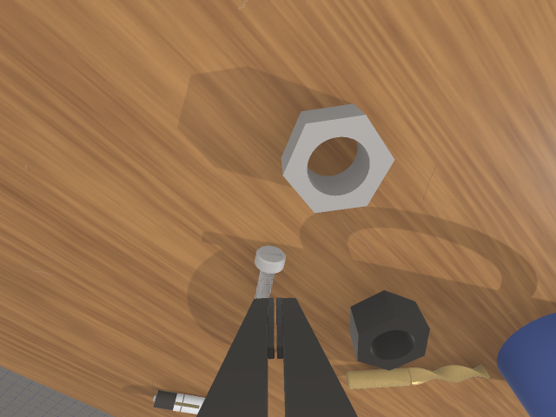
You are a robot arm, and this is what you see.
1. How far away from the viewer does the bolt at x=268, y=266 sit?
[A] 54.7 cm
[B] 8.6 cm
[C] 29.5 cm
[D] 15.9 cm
[D] 15.9 cm
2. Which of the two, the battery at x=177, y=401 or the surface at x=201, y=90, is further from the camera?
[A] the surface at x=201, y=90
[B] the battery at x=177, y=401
[B] the battery at x=177, y=401
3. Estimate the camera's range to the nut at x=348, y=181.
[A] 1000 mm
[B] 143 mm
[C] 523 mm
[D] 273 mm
[B] 143 mm
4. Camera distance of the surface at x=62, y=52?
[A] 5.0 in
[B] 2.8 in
[A] 5.0 in
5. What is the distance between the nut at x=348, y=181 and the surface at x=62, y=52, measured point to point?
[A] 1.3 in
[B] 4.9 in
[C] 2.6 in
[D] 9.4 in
[B] 4.9 in
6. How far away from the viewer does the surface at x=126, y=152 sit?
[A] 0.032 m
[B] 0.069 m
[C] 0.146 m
[C] 0.146 m
